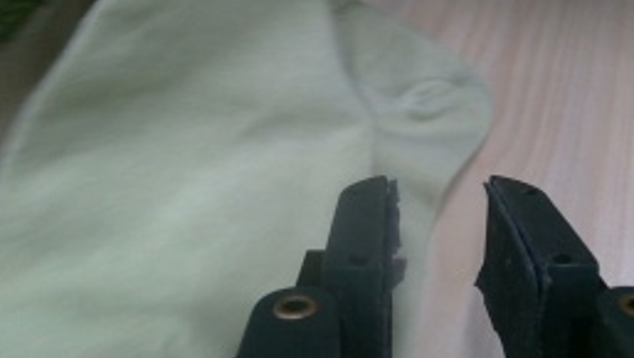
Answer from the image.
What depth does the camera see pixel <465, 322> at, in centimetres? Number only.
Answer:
12.5
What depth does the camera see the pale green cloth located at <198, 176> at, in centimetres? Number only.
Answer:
11.9
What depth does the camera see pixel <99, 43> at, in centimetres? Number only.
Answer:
11.8
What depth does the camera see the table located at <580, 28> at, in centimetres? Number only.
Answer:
18.4
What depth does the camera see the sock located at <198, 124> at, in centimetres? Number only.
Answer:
12.7
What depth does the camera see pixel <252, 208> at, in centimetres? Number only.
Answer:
11.8
